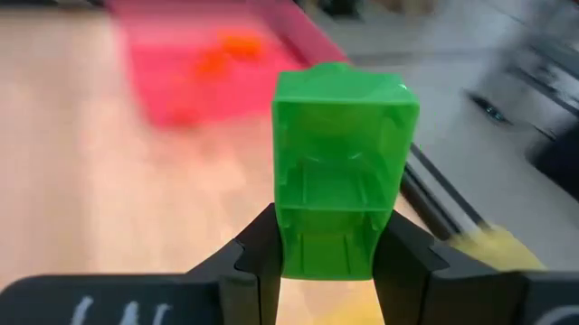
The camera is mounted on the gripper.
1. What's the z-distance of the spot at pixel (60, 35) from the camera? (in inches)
14.6 in.
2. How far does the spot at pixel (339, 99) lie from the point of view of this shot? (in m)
0.067 m.
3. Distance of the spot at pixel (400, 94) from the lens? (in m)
0.069 m.
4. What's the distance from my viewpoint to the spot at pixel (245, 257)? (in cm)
6.5 cm.
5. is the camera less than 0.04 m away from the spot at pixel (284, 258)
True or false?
False.
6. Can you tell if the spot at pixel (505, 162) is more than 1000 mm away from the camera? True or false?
True.
